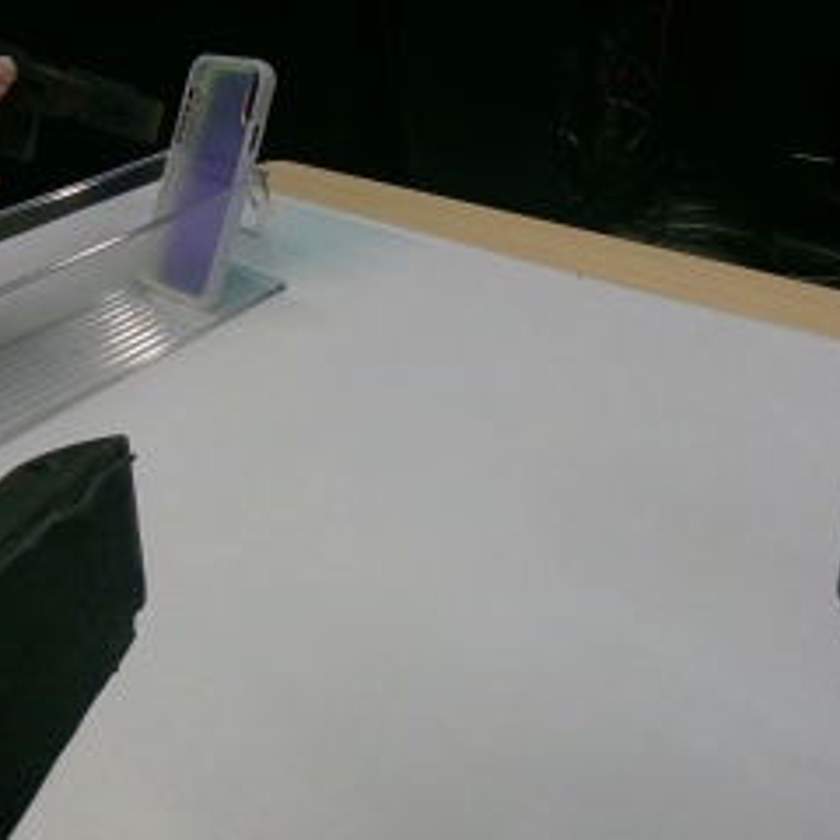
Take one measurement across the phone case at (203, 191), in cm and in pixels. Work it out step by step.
Physical span ≈ 14.4 cm
Edges: (179, 294), (236, 56)
Span in the image = √((236 - 179)² + (294 - 56)²) = 245 px
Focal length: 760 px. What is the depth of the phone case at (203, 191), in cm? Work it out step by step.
Distance from the camera = focal length · physical span / span in the image = 760 · 14.4 / 245 = 44.7 cm
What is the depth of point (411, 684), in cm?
24.9
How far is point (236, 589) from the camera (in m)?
0.29
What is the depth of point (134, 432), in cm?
37.2
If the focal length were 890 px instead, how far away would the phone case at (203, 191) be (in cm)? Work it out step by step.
Distance from the camera = focal length · physical span / span in the image = 890 · 14.4 / 245 = 52.3 cm
